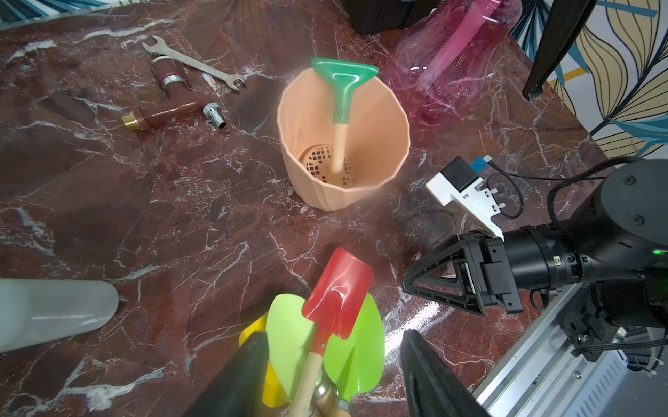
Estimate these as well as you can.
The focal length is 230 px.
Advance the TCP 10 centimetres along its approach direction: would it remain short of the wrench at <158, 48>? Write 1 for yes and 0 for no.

1

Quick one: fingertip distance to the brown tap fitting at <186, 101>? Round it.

~35 centimetres

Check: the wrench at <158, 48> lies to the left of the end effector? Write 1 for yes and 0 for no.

1

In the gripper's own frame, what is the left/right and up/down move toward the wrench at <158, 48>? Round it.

left: 25 centimetres, up: 13 centimetres

